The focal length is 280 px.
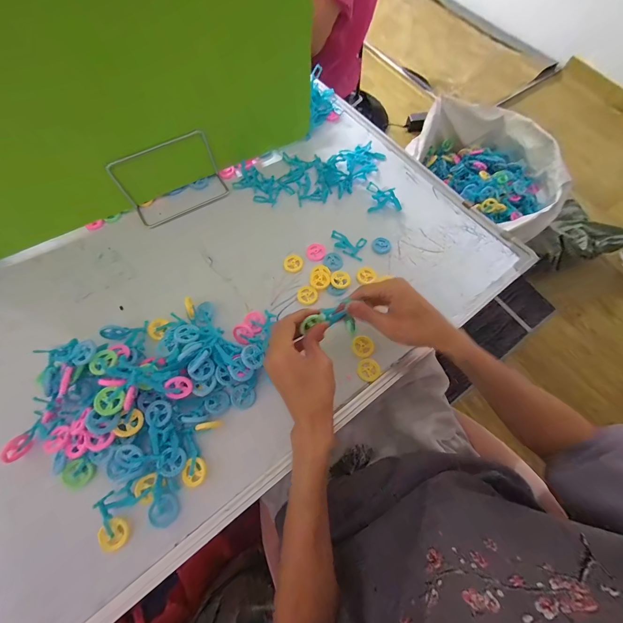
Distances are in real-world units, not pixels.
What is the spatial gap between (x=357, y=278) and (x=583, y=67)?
1.876m

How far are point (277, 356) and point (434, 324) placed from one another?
0.597 ft

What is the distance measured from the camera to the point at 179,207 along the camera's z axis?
47.7 centimetres

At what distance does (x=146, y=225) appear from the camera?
1.528 ft

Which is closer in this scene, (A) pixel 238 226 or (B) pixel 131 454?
(B) pixel 131 454

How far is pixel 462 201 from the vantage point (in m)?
0.494

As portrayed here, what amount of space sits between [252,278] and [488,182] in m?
0.524

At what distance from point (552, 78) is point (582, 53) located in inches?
21.47

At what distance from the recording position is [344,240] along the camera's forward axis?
0.455m

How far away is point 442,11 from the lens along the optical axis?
1.534m

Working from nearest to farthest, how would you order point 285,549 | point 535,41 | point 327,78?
1. point 285,549
2. point 327,78
3. point 535,41

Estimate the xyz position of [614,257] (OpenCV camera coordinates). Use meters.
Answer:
(1.116, -0.199, 1.045)

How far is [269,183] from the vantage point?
49.5 centimetres

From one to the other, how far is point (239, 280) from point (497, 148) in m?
0.708

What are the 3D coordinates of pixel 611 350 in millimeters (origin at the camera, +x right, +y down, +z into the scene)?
(1068, 138, 1013)

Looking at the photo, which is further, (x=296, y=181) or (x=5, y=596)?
(x=296, y=181)

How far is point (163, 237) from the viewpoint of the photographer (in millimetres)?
460

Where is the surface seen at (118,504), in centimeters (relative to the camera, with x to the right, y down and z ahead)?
(-20.7, 20.7, 30.4)

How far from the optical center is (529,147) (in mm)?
616

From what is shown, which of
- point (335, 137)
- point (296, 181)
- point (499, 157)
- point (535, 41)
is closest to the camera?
point (296, 181)

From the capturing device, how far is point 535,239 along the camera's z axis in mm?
937

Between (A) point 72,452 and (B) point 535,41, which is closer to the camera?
(A) point 72,452

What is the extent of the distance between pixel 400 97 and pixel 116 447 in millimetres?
1666
